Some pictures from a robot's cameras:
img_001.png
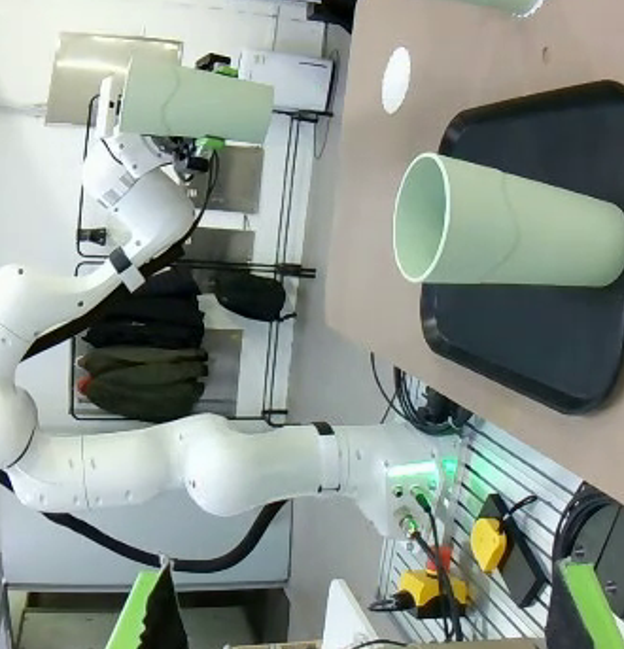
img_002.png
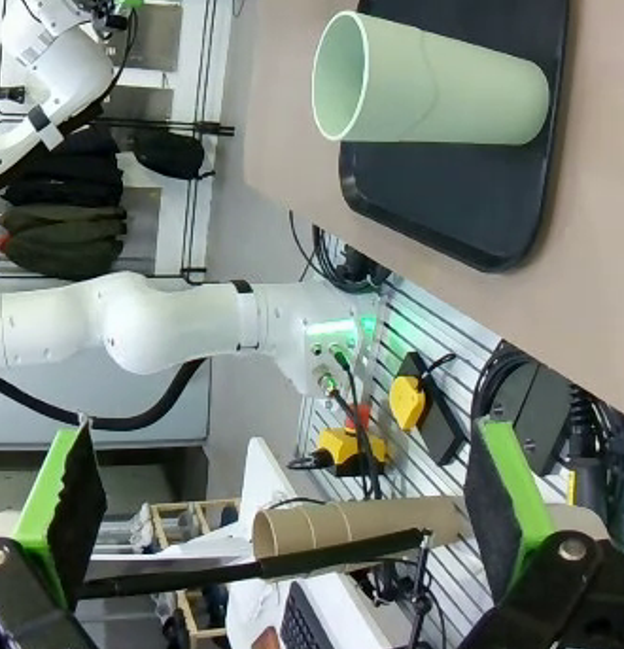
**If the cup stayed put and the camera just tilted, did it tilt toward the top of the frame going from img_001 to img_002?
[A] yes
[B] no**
[B]

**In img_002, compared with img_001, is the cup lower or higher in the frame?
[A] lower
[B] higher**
[B]

